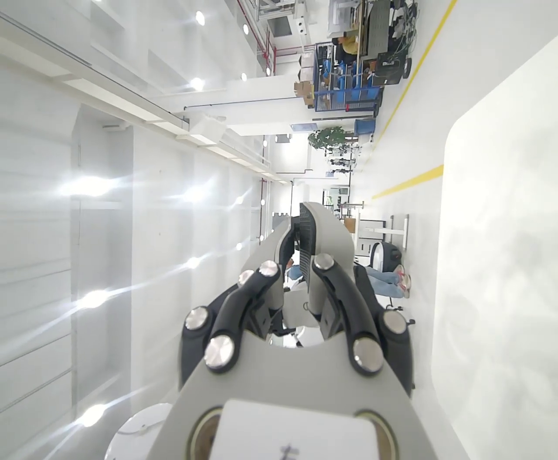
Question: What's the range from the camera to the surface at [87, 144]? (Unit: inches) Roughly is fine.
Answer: approx. 141 inches

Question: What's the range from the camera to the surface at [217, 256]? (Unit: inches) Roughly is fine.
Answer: approx. 228 inches

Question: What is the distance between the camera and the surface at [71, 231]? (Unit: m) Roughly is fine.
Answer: approx. 3.26 meters

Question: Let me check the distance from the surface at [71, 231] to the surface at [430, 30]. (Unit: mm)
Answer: approx. 5912 millimeters

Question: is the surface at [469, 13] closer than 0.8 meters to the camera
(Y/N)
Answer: N

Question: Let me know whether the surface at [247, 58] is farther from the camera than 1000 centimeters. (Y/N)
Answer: N

